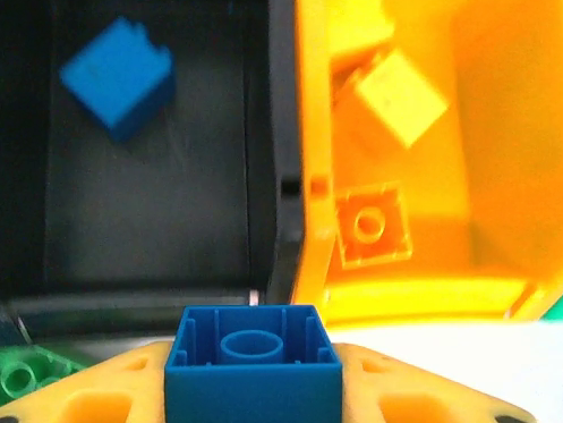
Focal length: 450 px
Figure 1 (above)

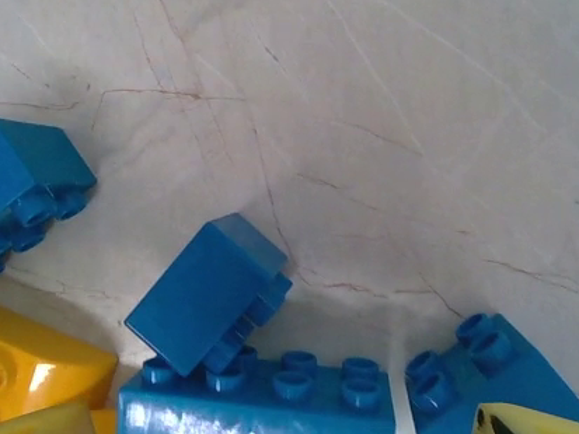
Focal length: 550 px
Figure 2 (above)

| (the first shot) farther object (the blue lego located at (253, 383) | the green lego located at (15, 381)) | The green lego. |
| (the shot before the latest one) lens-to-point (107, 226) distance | 21 cm. |
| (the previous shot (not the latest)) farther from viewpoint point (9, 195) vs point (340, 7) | Point (340, 7). |
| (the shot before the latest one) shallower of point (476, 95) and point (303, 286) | Point (303, 286). |
